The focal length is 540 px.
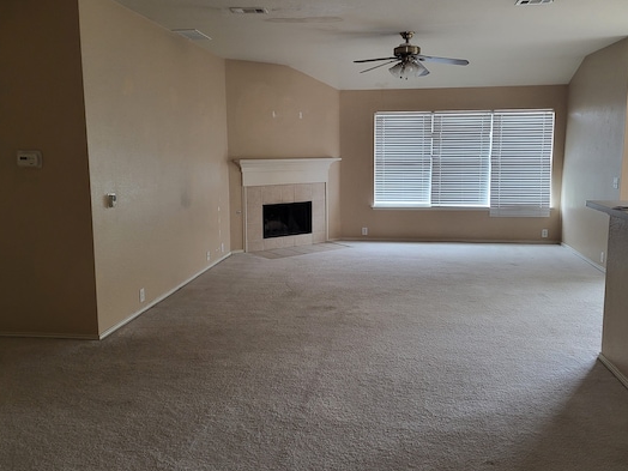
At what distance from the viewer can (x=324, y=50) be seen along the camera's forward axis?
647 centimetres

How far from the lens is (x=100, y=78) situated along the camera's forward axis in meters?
4.15

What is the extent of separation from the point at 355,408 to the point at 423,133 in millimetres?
6306

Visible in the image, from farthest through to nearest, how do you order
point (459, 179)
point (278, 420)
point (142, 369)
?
point (459, 179)
point (142, 369)
point (278, 420)

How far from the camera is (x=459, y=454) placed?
256 cm

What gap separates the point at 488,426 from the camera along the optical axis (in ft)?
9.25

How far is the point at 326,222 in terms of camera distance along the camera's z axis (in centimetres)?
862

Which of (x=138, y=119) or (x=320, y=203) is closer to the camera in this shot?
(x=138, y=119)

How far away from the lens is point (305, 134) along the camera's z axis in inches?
320

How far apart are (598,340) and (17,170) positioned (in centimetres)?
456

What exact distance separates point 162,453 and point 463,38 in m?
5.13

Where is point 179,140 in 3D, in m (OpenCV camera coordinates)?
(-1.40, -0.98, 5.67)

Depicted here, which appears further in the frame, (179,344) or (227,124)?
(227,124)

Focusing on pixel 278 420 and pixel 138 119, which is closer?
pixel 278 420

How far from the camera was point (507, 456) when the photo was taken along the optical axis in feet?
8.32

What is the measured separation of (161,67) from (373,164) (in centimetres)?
429

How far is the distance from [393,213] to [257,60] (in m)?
3.24

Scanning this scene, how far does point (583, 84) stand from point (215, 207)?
5.19 meters

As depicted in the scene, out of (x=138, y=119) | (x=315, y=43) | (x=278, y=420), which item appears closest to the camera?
(x=278, y=420)

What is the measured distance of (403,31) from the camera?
5.43 metres

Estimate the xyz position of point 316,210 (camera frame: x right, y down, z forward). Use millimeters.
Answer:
(49, -392, 8465)

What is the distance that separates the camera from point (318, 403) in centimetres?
310

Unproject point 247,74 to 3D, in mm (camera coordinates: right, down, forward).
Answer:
(-893, -2159, 7321)
